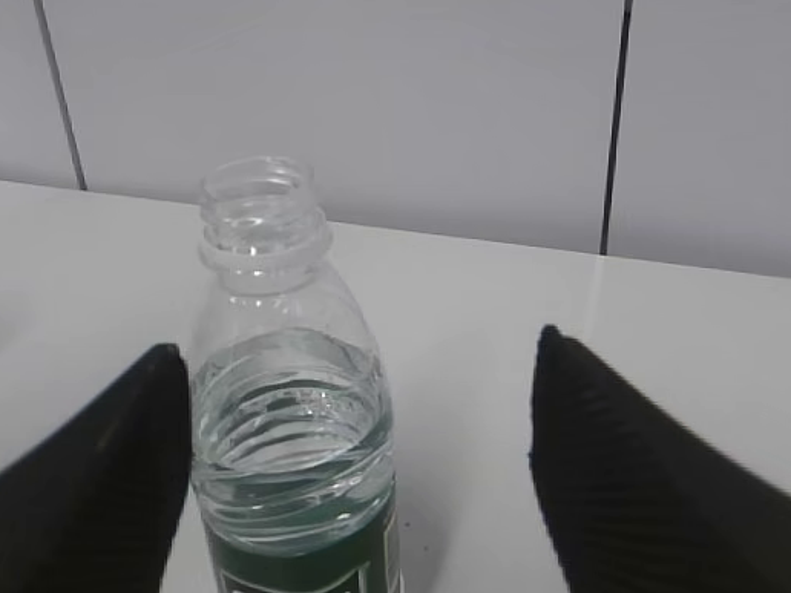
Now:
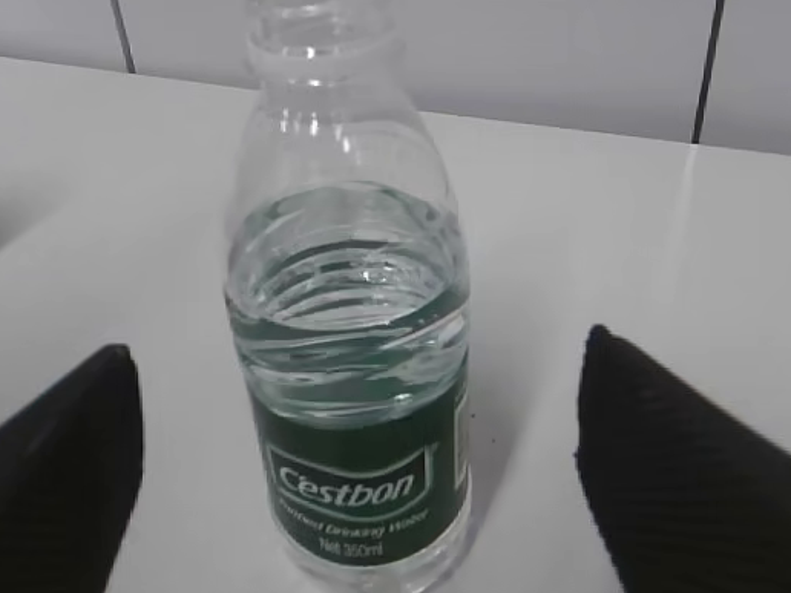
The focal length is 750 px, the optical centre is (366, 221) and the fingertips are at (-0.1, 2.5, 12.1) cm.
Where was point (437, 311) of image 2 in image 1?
[370, 444]
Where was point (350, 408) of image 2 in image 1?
[295, 532]
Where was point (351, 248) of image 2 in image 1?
[294, 388]
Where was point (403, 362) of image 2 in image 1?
[341, 489]
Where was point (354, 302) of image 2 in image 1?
[298, 435]
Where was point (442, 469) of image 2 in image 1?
[374, 585]
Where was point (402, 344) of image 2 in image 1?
[340, 473]
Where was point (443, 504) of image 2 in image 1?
out of view
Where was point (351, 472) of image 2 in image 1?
out of view
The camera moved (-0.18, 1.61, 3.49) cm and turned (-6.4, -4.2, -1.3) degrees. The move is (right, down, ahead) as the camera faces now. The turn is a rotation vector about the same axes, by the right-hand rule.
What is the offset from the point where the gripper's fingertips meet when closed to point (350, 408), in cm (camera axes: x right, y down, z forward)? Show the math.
Same point in image 1: (295, 532)
Lens distortion: small, but there's too little parallax to triangulate reliably
Depth by eye ≈ 17.4 cm
Right of the camera = (x - centre x) · depth / focal length = (350 - 366) · 17.4 / 750 = -0.4 cm
Down from the camera = (y - centre y) · depth / focal length = (408 - 221) · 17.4 / 750 = 4.3 cm
From the fingertips = (right, down, depth) - fingertips = (-0.4, 4.3, 17.4) - (-0.1, 2.5, 12.1) = (-0.3, 1.8, 5.3) cm
Between the fingers? no
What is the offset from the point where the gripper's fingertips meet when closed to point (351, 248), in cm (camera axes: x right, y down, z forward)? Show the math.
Same point in image 1: (294, 388)
Lens distortion: small
Without the rotation = (294, 388) rotated by (6.4, 4.2, 1.3) degrees = (347, 300)
Parallax in y = 300 - 248 = 52 px
Pixels from centre = 300 - 221 = 79 px
Depth = (focal length · move down - pixels from centre · move ahead) / parallax = (750 · 1.61 - 79 · 3.49) / 52 = (1207.5 - 275.71) / 52 = 931.79 / 52 = 17.9 cm
Right of the camera = (x - centre x) · depth / focal length = (351 - 366) · 17.9 / 750 = -0.4 cm
Down from the camera = (y - centre y) · depth / focal length = (248 - 221) · 17.9 / 750 = 0.6 cm
From the fingertips = (right, down, depth) - fingertips = (-0.4, 0.6, 17.9) - (-0.1, 2.5, 12.1) = (-0.3, -1.9, 5.8) cm
Between the fingers? no
